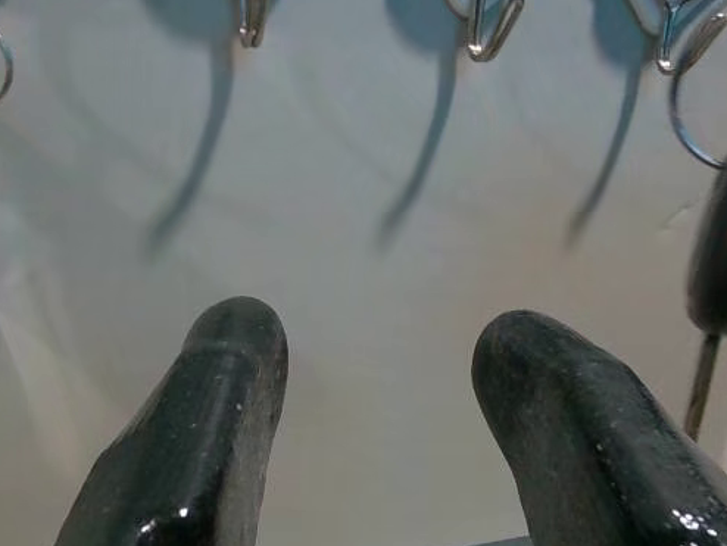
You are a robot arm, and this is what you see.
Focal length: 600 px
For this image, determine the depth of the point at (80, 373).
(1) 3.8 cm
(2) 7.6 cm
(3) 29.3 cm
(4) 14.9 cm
(4)
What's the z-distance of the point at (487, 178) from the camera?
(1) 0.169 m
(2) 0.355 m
(1)
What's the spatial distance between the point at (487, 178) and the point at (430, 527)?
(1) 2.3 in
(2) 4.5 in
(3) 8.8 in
(2)
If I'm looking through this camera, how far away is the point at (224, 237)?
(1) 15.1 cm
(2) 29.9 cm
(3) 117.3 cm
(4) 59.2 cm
(1)
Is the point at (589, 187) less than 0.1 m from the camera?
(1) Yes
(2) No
(2)
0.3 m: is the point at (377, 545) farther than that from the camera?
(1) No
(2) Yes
(1)
